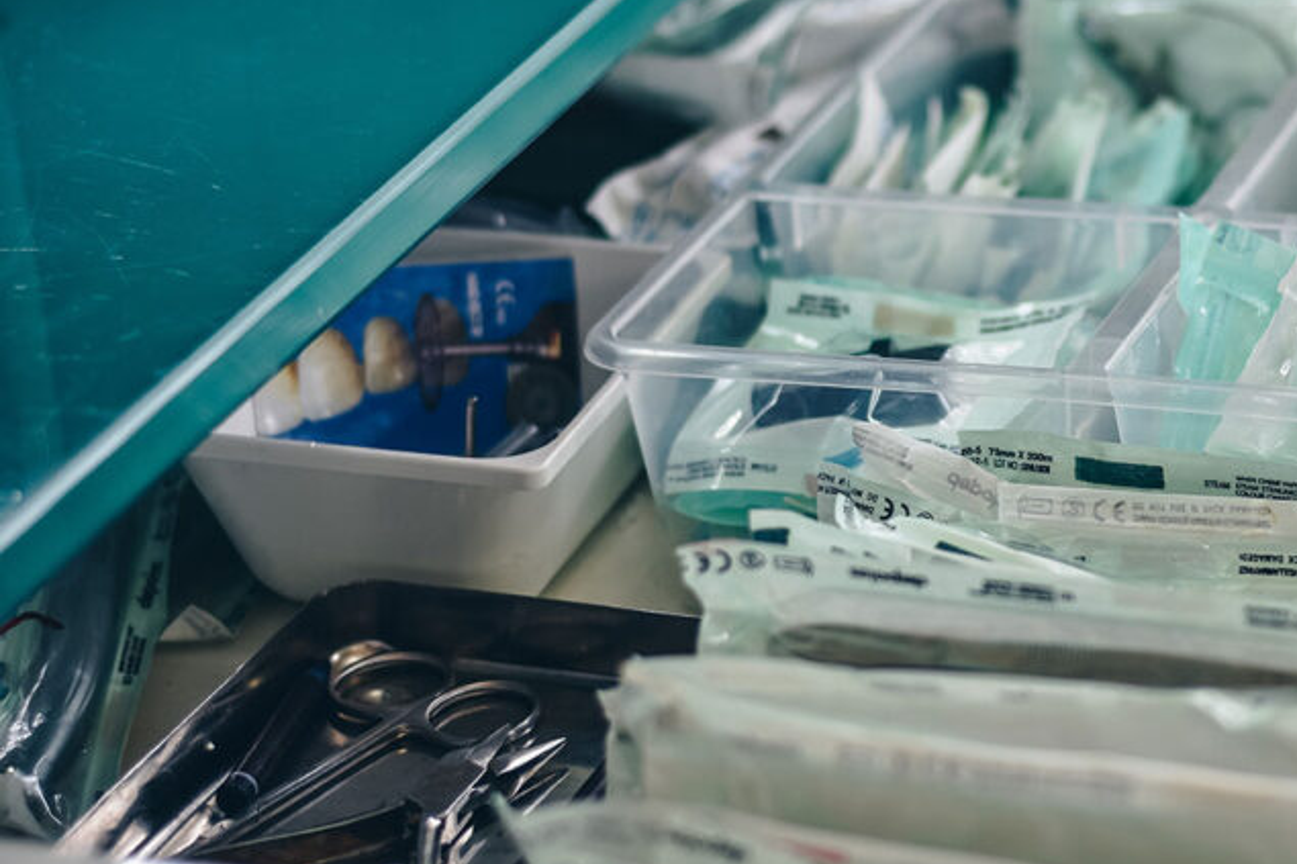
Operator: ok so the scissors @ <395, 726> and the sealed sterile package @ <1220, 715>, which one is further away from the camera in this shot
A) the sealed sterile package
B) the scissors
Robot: B
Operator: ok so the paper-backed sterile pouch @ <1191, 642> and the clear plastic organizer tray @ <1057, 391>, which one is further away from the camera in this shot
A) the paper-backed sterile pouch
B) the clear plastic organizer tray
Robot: B
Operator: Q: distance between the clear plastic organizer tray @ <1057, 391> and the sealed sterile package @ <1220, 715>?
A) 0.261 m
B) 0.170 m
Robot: B
